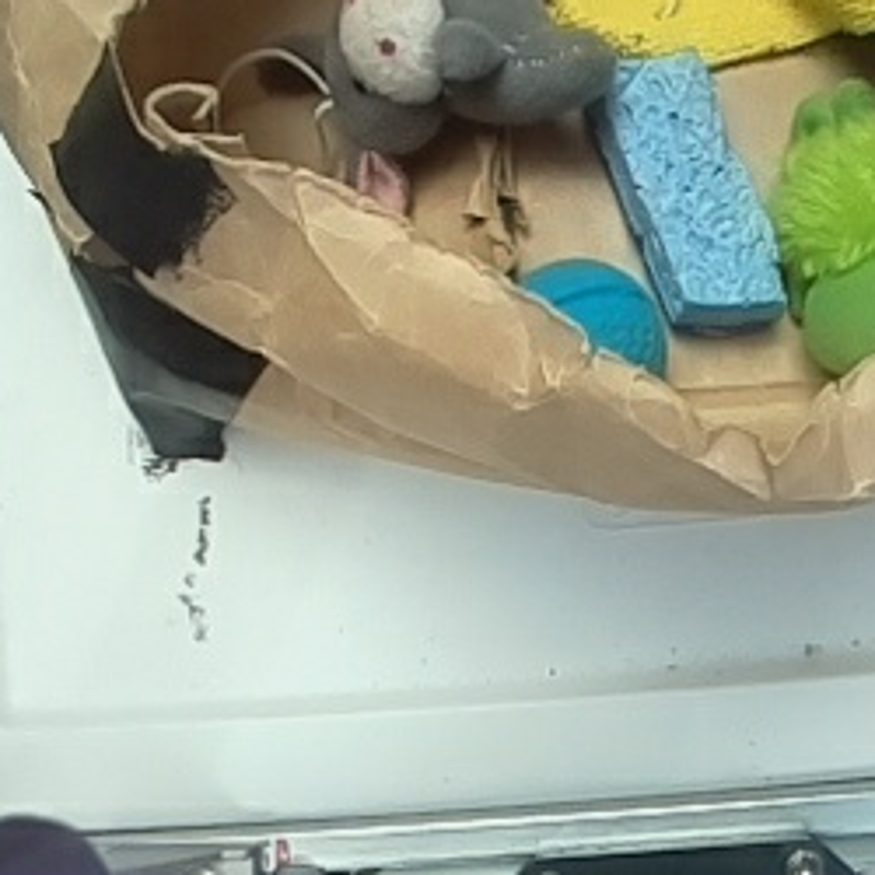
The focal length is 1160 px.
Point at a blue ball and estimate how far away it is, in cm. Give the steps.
Pixel: (596, 292)
Edge pixels: (552, 263), (667, 355)
Size in pixels = sqrt((667 - 552)**2 + (355 - 263)**2) = 147 px
Physical size ~ 3.3 cm
Distance from the camera = focal length * physical size / size in pixels = 1160 * 3.3 / 147 = 26.0 cm
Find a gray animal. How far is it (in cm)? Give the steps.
Pixel: (439, 36)
Edge pixels: (324, 63), (543, 2)
Size in pixels = sqrt((543 - 324)**2 + (63 - 2)**2) = 227 px
Physical size ~ 5.2 cm
Distance from the camera = focal length * physical size / size in pixels = 1160 * 5.2 / 227 = 26.6 cm
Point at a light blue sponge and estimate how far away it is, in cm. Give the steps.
Pixel: (691, 201)
Edge pixels: (638, 61), (739, 329)
Size in pixels = sqrt((739 - 638)**2 + (329 - 61)**2) = 286 px
Physical size ~ 6.9 cm
Distance from the camera = focal length * physical size / size in pixels = 1160 * 6.9 / 286 = 28.0 cm
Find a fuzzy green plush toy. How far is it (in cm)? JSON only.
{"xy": [869, 204], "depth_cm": 25.5}
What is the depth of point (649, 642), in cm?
28.3
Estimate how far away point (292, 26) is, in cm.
29.7
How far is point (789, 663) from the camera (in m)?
0.281
